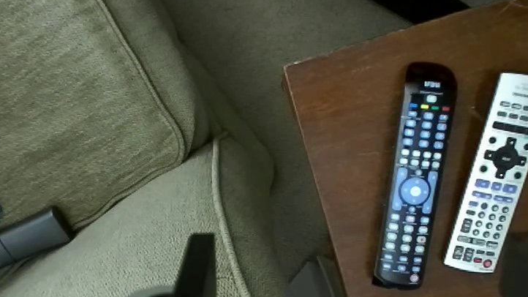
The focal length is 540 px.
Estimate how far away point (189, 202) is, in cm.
57.0
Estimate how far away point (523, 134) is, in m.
0.488
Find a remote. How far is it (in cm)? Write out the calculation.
Location: (522, 99)
Edge pixels: (472, 165), (524, 181)
Size in the image = sqrt((524 - 472)^2 + (181 - 165)^2) = 54 px
True size ≈ 5.0 cm
Depth = focal length * true size / size in the image = 540 * 5.0 / 54 = 50.0 cm
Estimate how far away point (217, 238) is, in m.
0.517
